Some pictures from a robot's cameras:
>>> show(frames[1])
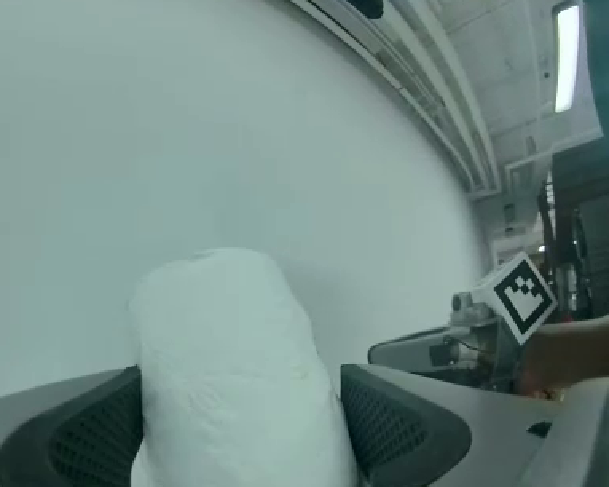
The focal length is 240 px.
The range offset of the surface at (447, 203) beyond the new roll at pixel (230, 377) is 172.6 cm.
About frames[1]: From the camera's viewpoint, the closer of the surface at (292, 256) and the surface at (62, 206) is the surface at (62, 206).
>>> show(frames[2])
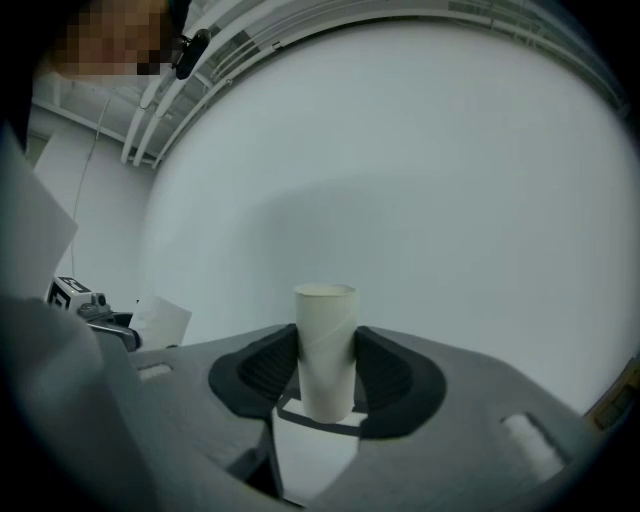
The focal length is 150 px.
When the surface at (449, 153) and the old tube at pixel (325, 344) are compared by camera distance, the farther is the surface at (449, 153).
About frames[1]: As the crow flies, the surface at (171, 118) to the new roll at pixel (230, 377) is 48.8 cm.
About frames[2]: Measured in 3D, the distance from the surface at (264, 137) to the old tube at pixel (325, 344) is 45.4 cm.
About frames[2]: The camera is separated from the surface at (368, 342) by 8.1 cm.
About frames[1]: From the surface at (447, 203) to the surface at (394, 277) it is 125.7 cm.
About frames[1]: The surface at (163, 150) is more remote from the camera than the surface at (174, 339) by 29.4 cm.
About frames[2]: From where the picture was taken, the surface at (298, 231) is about 25.0 cm away.
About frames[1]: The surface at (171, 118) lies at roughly 39.1 cm from the camera.
